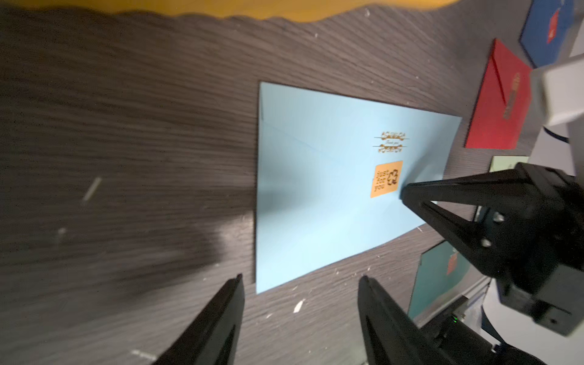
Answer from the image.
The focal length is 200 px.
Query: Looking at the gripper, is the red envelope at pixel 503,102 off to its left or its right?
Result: right
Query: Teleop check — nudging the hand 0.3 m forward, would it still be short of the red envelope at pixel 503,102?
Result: nope
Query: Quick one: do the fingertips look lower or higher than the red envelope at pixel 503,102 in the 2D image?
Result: lower
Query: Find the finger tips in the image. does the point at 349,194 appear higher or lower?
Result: higher
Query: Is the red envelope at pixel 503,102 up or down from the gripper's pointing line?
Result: up
